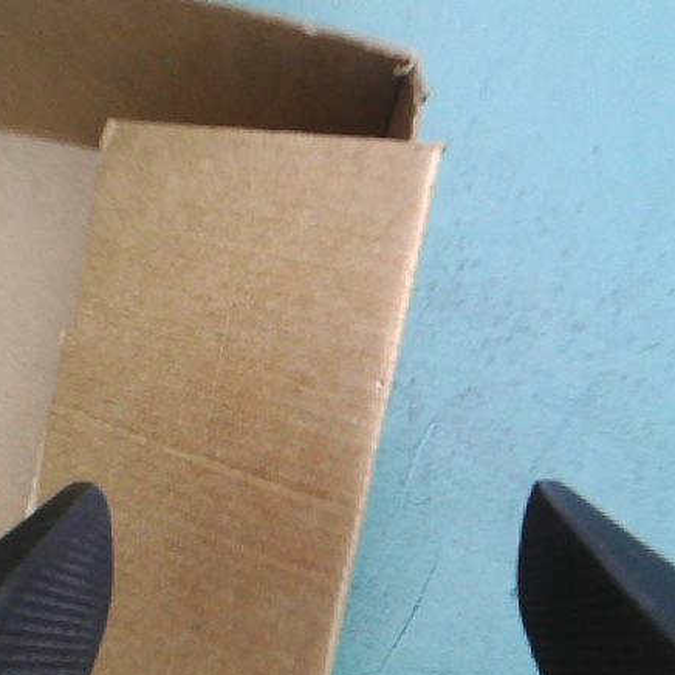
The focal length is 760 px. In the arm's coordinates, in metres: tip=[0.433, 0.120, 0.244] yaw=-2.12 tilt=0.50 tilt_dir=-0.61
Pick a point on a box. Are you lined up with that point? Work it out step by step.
Box: at (3, 298)
Spot straight below the gripper: (288, 479)
Offset right in the image ≈ -0.107 m
Offset up in the image ≈ 0.065 m
Image right, in the arm's axes = (cos(yaw), sin(yaw)) = (cos(-2.12), sin(-2.12)) = (-0.522, -0.853)
Image up, in the arm's axes = (-sin(yaw), cos(yaw)) = (0.853, -0.522)
Move = offset right × image right + offset up × image up = -0.107 × (-0.522, -0.853) + 0.065 × (0.853, -0.522) = (0.111, 0.057) m
Goal = tip + move = (0.433, 0.120) + (0.111, 0.057) = (0.544, 0.177) m
Distance to move = √(0.111² + 0.057²) = 0.125 m
Lined up (within 0.02 m)? 0.125 ≥ 0.02, so no
